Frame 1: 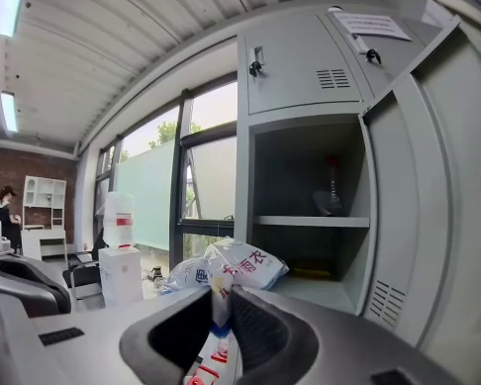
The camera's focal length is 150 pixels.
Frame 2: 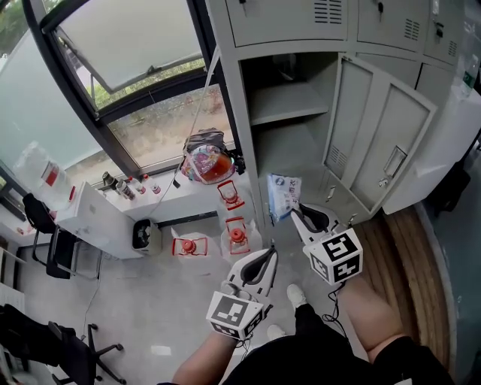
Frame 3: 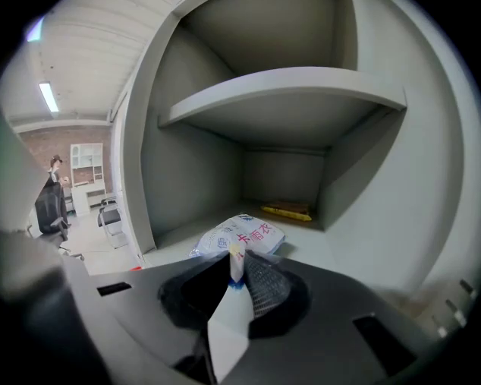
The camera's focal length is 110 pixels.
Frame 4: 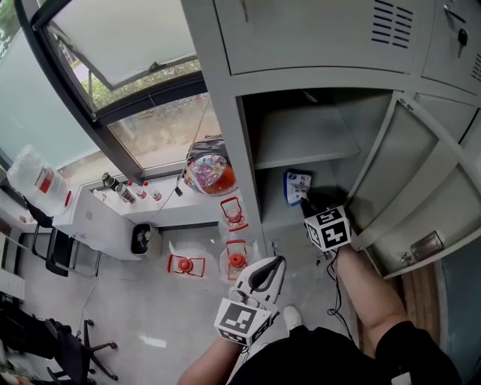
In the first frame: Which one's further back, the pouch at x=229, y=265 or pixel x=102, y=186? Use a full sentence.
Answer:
Between the pouch at x=229, y=265 and pixel x=102, y=186, the one lying at greater depth is pixel x=102, y=186.
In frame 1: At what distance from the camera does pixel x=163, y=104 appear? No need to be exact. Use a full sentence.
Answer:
The camera's distance to pixel x=163, y=104 comes out to 1.68 metres.
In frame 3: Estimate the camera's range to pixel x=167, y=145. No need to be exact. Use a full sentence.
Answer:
Pixel x=167, y=145 has a depth from the camera of 0.17 metres.
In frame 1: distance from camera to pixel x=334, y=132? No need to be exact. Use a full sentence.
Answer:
Pixel x=334, y=132 is at a depth of 0.34 metres.
